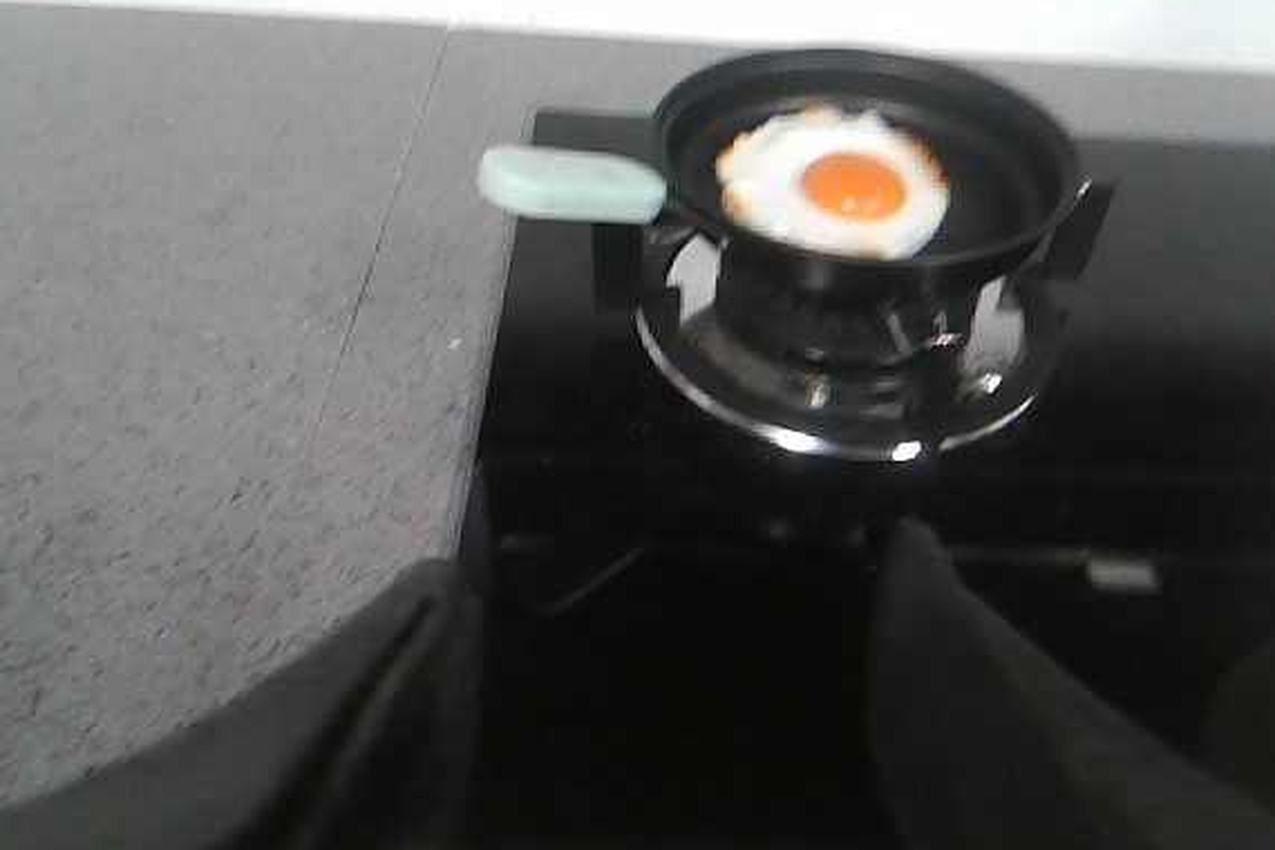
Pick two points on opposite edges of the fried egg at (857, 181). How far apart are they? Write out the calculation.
Physical span ~ 9.1 cm
Opposite edges: (716, 162), (949, 195)
Span in pixels = sqrt((949 - 716)**2 + (195 - 162)**2) = 235 px
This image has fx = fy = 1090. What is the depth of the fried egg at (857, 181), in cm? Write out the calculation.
Distance from the camera = focal length * physical span / span in pixels = 1090 * 9.1 / 235 = 42.2 cm
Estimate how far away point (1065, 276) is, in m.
0.487
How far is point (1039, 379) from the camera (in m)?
0.443
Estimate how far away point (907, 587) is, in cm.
11.6
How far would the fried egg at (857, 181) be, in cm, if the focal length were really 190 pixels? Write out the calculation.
Distance from the camera = focal length * physical span / span in pixels = 190 * 9.1 / 235 = 7.4 cm
